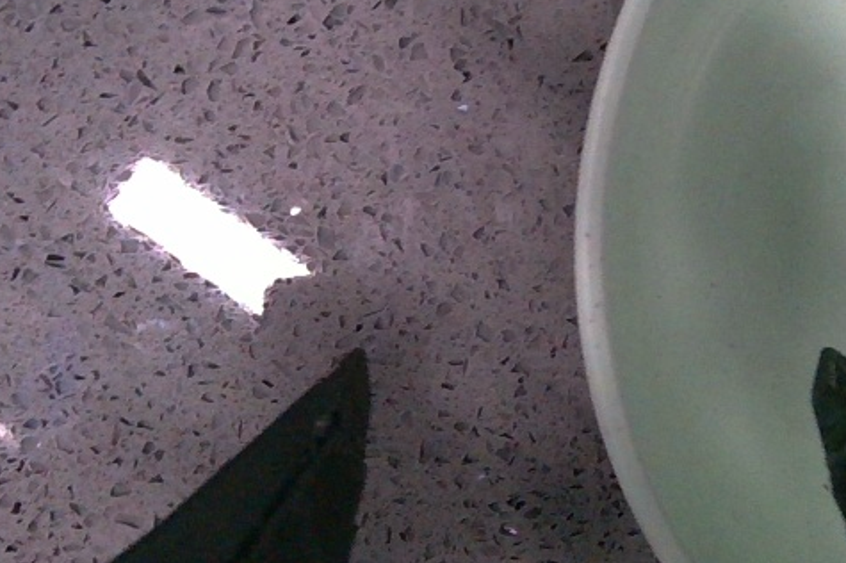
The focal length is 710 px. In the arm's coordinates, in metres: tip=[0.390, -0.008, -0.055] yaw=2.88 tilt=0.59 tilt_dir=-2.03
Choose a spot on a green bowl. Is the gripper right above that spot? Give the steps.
Green bowl: at (837, 146)
Going straight down, the gripper lands at: (576, 367)
Gap right in the image ≈ 0.051 m
Gap up in the image ≈ 0.035 m
Image right, in the arm's axes = (cos(yaw), sin(yaw)) = (cos(2.88), sin(2.88)) = (-0.966, 0.259)
Image up, in the arm's axes = (-sin(yaw), cos(yaw)) = (-0.259, -0.966)
Move = gap right × image right + gap up × image up = 0.051 × (-0.966, 0.259) + 0.035 × (-0.259, -0.966) = (-0.058, -0.021) m
Target = tip + move = (0.390, -0.008) + (-0.058, -0.021) = (0.332, -0.029) m
Distance to move = √((-0.058)² + (-0.021)²) = 0.062 m
Lined up (within 0.02 m)? 0.062 ≥ 0.02, so no
